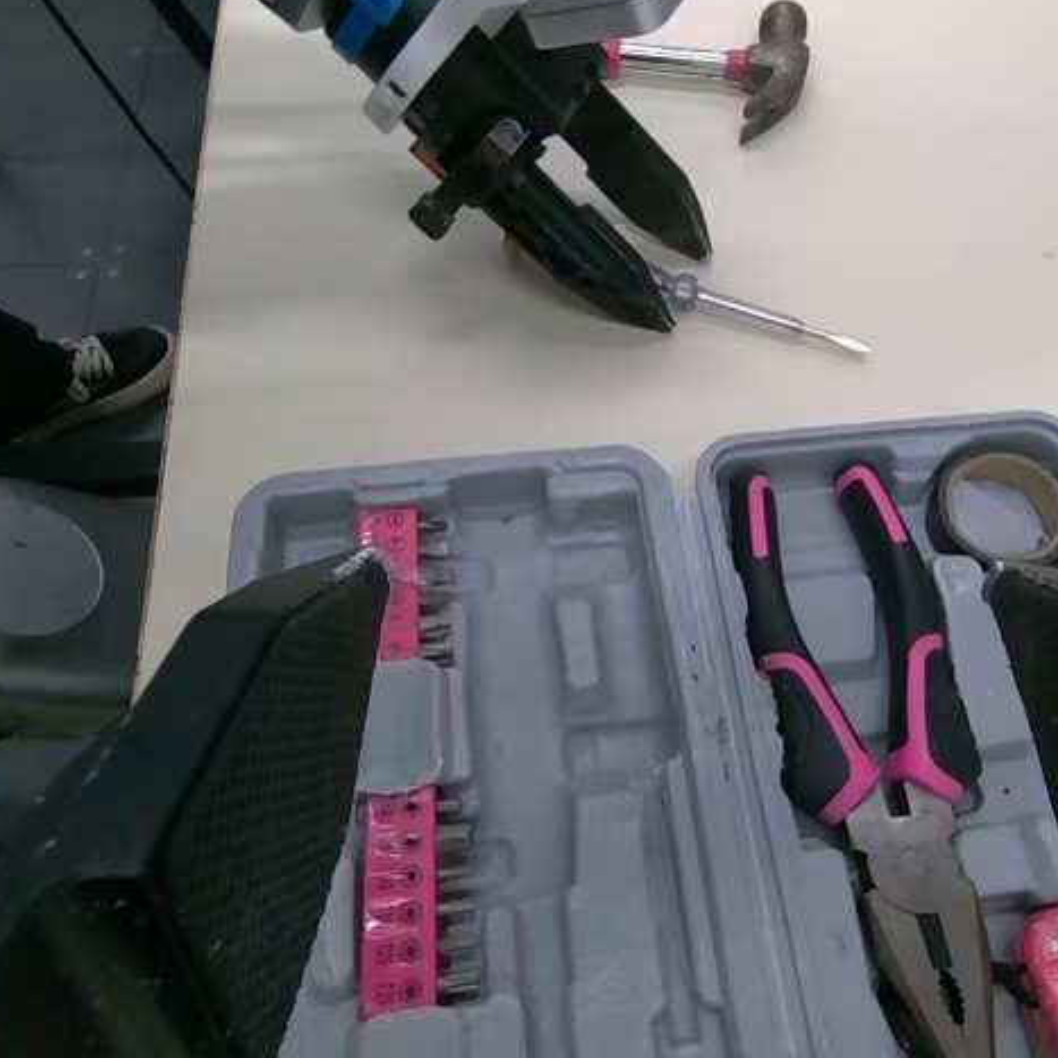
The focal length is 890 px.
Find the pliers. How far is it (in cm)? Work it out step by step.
Position in the image: (893, 807)
Edge pixels: (782, 783), (972, 738)
Span in pixels = √((972 − 782)² + (783 − 738)²) = 195 px
Physical span ≈ 5.0 cm
Distance from the camera = focal length × physical span ÷ span in pixels = 890 × 5.0 ÷ 195 = 22.8 cm
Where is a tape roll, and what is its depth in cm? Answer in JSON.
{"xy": [1016, 470], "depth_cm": 26.9}
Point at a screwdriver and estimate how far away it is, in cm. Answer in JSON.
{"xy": [683, 293], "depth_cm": 30.6}
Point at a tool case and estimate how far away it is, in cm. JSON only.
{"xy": [662, 911], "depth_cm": 20.5}
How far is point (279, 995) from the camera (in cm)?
7.2
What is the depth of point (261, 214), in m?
0.332
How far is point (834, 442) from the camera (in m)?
0.264
